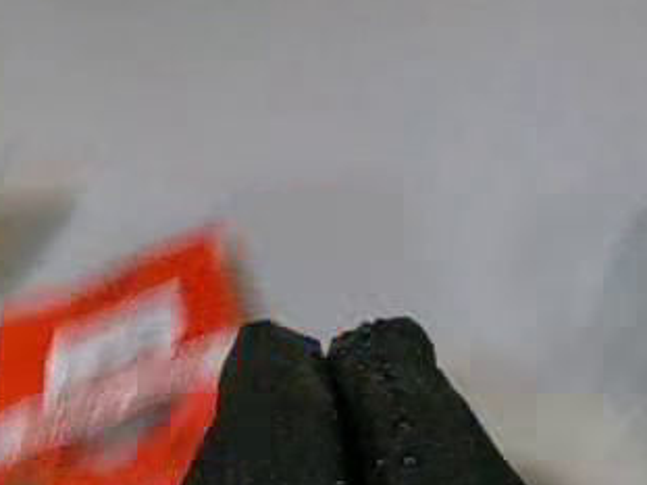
Operator: Depth of the point at <144, 279> from the viewer?
Robot: 18.7 centimeters
Operator: How far does the point at <623, 458> lie from the point of view of this shot?
Robot: 13.9 centimeters
Operator: Of the point at <148, 248> and the point at <11, 390>, is the latter farther from the camera? Return a boolean.
Robot: False
Operator: How far away does the point at <373, 240> sit from the point where this was shot?
Robot: 19.7 centimeters
Operator: Check whether the distance from the camera to the point at <59, 155> is below 40 centimeters. Return a boolean.
Robot: True
Operator: Is the gap between the camera and the point at <604, 311> smaller than 30 centimeters? Return a boolean.
Robot: True
Operator: How far apart, point to point, are the point at <373, 240> and the point at <604, 311>?
Robot: 5.4 centimeters
Operator: I'd like to know the distance between the point at <623, 458> and the point at <148, 248>.
Robot: 11.9 centimeters
